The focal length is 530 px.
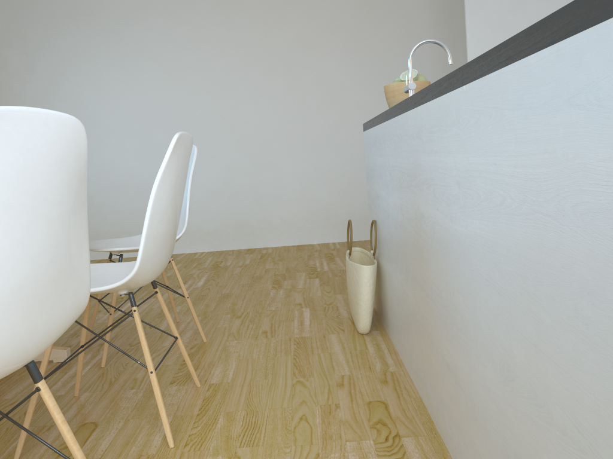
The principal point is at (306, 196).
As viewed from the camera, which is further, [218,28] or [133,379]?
[218,28]

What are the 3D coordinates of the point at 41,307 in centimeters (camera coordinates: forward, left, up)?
(94, 47, -20)

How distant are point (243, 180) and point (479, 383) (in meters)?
3.99

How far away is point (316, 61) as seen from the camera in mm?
4866

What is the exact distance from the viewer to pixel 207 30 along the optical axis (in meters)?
4.83

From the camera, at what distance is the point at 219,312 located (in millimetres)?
2855

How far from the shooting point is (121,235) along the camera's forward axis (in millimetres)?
4947

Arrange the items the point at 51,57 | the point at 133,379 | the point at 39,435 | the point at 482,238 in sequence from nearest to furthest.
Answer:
the point at 482,238 < the point at 39,435 < the point at 133,379 < the point at 51,57

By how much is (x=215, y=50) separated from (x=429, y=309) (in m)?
3.93

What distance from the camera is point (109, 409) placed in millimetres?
1773

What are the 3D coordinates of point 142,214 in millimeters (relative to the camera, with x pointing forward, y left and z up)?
(4937, 1531, -175)

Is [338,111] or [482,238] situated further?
[338,111]

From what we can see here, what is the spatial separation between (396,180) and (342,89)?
317cm

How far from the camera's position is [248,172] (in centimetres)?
492

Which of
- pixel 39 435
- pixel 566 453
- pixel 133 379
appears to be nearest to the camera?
pixel 566 453

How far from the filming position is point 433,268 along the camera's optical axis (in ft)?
4.63

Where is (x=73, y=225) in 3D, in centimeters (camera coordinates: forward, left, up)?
(99, 43, -5)

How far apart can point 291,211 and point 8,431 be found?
11.3ft

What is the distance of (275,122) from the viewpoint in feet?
16.1

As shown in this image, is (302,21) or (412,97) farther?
(302,21)

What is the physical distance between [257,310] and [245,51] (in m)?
2.80

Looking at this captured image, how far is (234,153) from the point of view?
193 inches

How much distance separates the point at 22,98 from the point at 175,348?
3584mm
